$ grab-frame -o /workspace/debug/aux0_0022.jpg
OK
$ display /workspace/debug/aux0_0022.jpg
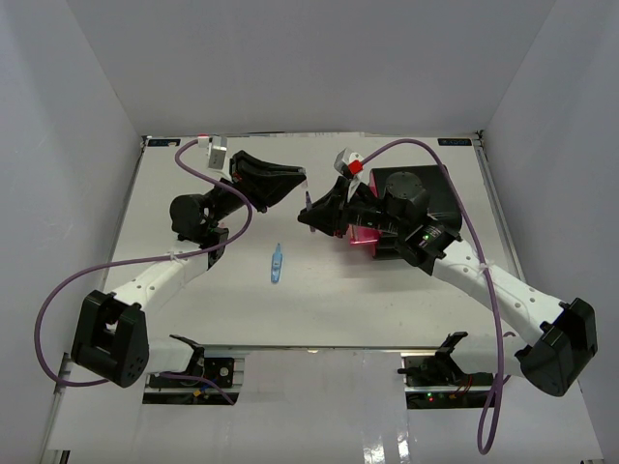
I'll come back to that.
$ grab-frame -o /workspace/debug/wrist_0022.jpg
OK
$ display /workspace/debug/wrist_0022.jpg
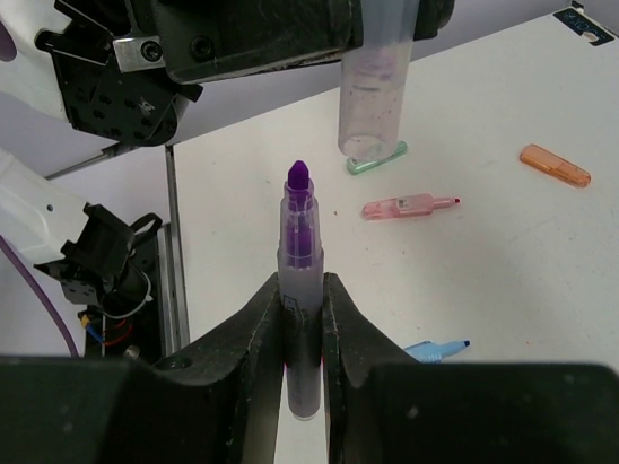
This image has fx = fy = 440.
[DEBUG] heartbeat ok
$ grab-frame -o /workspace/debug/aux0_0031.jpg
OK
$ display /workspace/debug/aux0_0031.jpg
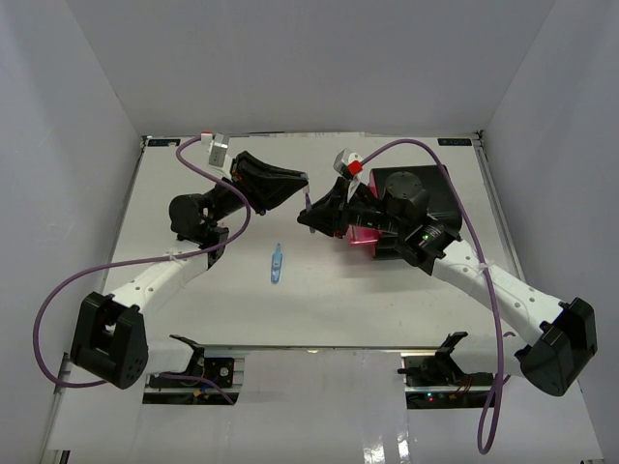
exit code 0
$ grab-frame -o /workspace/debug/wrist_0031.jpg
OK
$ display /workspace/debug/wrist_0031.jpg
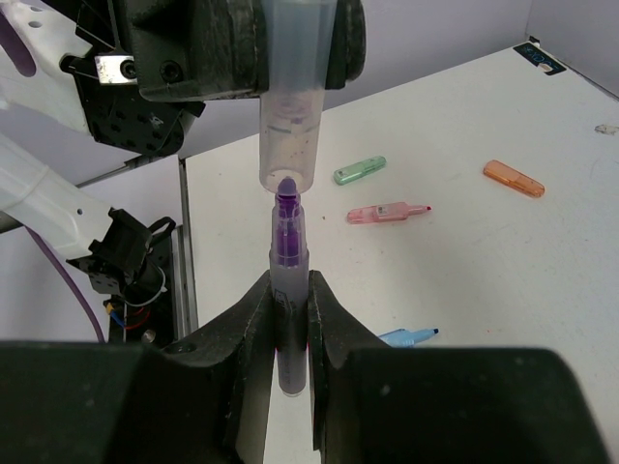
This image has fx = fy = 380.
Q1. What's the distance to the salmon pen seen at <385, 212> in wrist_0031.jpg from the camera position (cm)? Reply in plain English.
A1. I'd estimate 53.6 centimetres.

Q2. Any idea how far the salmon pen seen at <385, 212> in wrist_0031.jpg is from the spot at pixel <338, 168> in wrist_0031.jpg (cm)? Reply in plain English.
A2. I'd say 13.1 centimetres.

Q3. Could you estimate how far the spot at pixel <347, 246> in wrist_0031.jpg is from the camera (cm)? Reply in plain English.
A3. It's about 53.1 centimetres away.

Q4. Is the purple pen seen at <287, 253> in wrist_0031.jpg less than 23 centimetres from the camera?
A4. yes

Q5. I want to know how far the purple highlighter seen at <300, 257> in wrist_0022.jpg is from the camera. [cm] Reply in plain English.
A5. The purple highlighter seen at <300, 257> in wrist_0022.jpg sits about 10.3 centimetres away.

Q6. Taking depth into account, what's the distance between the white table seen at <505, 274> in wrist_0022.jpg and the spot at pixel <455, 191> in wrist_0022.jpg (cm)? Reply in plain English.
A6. I get 12.8 centimetres.

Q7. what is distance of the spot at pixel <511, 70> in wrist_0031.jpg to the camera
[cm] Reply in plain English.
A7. 67.7 centimetres or so.

